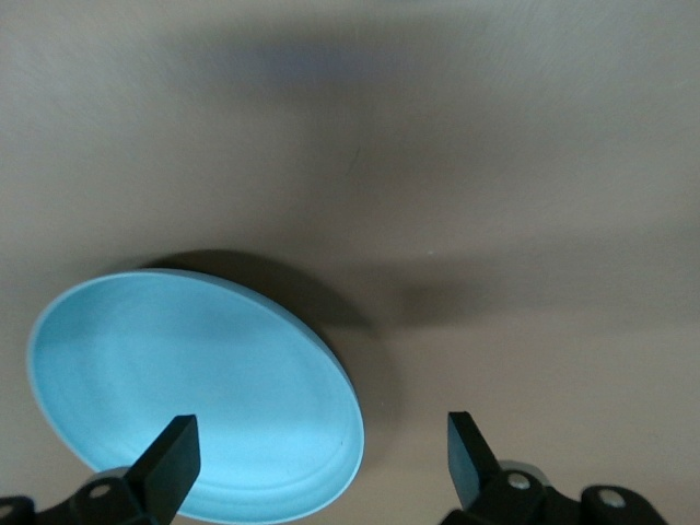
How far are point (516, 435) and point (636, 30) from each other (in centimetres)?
21.6

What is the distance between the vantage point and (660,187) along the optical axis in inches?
7.04

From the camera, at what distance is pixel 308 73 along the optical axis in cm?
17.8

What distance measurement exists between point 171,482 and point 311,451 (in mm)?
166

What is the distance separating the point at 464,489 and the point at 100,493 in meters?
0.098

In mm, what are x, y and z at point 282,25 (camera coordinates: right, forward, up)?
(-28, 170, 97)

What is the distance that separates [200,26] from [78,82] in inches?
2.64

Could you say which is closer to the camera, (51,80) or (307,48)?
(307,48)

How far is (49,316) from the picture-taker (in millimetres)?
229

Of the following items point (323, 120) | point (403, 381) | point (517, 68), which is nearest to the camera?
point (517, 68)

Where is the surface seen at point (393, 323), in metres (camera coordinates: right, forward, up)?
(0.022, 0.231, -0.032)

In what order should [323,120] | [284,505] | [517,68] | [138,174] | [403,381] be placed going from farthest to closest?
[284,505] → [403,381] → [138,174] → [323,120] → [517,68]

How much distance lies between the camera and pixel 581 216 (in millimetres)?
189

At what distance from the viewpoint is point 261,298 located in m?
0.221

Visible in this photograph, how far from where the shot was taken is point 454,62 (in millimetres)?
168

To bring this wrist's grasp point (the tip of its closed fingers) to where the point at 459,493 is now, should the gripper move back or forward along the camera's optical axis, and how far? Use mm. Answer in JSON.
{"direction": "back", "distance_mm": 34}

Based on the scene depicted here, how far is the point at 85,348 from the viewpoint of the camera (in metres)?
0.262

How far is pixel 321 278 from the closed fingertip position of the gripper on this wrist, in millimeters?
80

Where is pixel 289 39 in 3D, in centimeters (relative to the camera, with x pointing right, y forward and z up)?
(-2.6, 17.2, 9.2)

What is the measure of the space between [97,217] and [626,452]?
329 mm

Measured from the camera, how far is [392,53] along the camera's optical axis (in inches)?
6.66

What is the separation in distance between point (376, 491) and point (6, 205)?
290 millimetres

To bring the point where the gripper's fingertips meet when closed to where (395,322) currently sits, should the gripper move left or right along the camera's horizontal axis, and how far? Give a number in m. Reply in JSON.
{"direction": "right", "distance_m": 0.034}

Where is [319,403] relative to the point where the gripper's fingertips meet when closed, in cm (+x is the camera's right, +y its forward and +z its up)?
(-0.9, 9.7, -2.6)

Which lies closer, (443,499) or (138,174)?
(138,174)

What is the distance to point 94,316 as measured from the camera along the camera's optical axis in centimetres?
25.0
